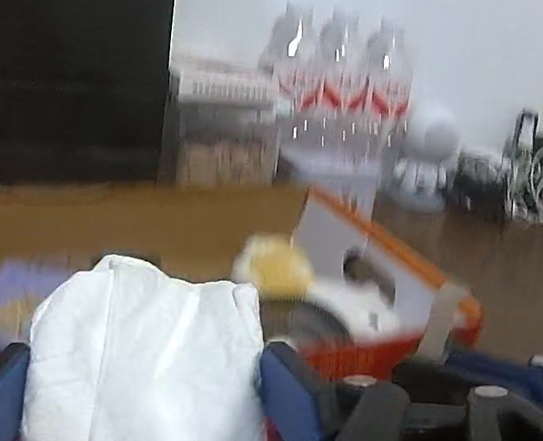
Estimate the camera's range to the box @ x=369, y=358. Report lengths in m. Roughly is fine. Number only.
0.31
If I'm looking through this camera, how far away is the point at x=539, y=97 in m? Roughly is fine. Number only.
0.87
The point at x=124, y=55 — depth in m? Roughly is fine. Number only.
0.53
